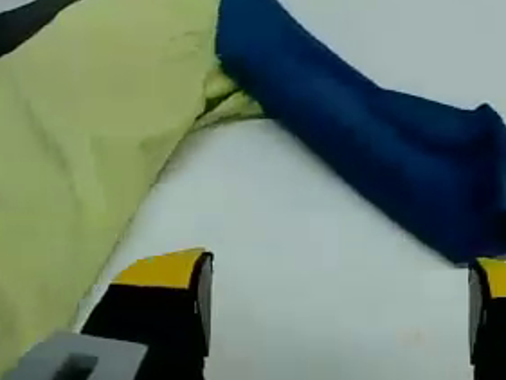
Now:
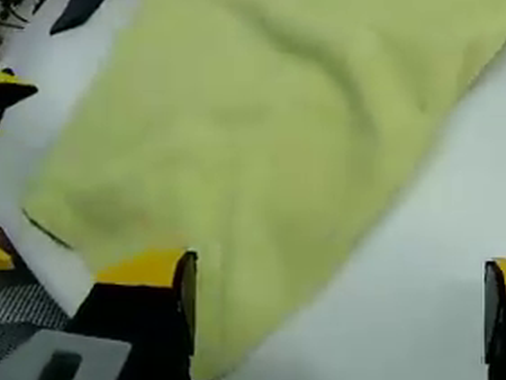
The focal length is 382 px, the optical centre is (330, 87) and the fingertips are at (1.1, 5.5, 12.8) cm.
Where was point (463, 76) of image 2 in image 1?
[150, 170]
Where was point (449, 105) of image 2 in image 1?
[142, 194]
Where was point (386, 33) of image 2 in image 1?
[95, 135]
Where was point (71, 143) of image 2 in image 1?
out of view
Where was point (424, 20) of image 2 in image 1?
[131, 120]
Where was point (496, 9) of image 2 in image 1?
[176, 109]
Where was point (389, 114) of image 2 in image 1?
[92, 206]
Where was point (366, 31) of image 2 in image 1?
[85, 134]
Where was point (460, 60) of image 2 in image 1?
[143, 156]
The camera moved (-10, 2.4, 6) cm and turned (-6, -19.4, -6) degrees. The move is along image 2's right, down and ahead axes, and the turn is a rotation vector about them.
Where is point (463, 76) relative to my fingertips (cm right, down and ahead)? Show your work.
Same point in image 1: (150, 170)
Lens distortion: too large to triangulate
Depth ≈ 16.8 cm
Right of the camera ≈ 6.1 cm
Down from the camera ≈ -0.5 cm
Offset = (right, down, depth) - fingertips = (6.1, -0.5, 16.8) - (1.1, 5.5, 12.8) = (5.0, -6.0, 4.0) cm
Between the fingers? no
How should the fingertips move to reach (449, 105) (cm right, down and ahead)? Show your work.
Same point in image 1: (142, 194)
Lens distortion: too large to triangulate
Depth ≈ 16.8 cm
Right of the camera ≈ 5.4 cm
Down from the camera ≈ 0.8 cm
Offset = (right, down, depth) - fingertips = (5.4, 0.8, 16.8) - (1.1, 5.5, 12.8) = (4.3, -4.7, 4.0) cm
Between the fingers? no
